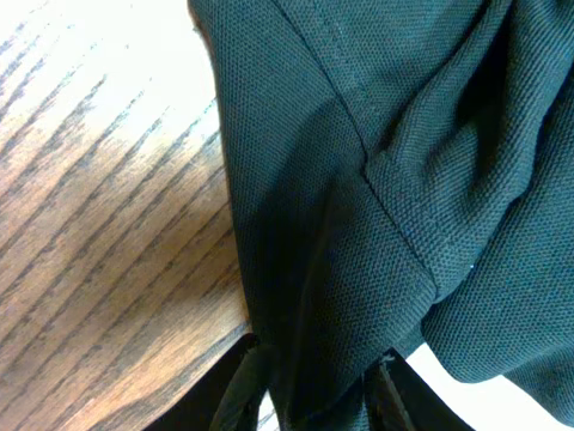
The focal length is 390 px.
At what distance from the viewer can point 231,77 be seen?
99mm

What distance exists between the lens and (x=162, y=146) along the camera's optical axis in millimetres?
110

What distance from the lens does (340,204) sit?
0.298 feet

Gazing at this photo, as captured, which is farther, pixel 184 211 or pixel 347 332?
pixel 184 211

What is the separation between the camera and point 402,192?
83mm

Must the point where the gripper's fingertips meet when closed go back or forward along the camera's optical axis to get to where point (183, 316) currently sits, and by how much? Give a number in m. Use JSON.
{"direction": "forward", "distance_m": 0.023}

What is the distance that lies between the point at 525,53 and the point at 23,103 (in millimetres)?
125

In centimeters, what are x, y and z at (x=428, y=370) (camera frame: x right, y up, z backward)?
(4.9, -5.4, -13.1)

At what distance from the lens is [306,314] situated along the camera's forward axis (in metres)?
0.090

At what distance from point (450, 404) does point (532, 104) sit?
0.106m

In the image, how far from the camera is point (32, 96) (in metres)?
0.104

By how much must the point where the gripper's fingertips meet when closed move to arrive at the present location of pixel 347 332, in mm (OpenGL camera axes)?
(7, 9, 14)

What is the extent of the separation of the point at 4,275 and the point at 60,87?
53 millimetres

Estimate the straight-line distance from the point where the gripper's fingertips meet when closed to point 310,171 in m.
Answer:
0.046

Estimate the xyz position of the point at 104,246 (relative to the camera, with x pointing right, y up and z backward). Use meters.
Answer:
(-0.051, -0.009, -0.112)

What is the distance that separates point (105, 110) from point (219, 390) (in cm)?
7.9

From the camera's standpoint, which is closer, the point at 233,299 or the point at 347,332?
the point at 347,332

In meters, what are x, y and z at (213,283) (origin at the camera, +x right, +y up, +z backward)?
(-0.022, -0.020, -0.118)

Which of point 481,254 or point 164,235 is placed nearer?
point 481,254

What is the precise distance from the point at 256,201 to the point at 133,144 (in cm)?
3.7

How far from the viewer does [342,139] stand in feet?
0.325

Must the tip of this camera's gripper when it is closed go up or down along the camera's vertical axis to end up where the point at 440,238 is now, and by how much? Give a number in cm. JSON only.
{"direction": "up", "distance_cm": 2.9}

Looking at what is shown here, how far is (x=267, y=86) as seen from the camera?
0.325 feet

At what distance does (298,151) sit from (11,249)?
81 mm

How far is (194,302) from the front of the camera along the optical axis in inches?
4.64
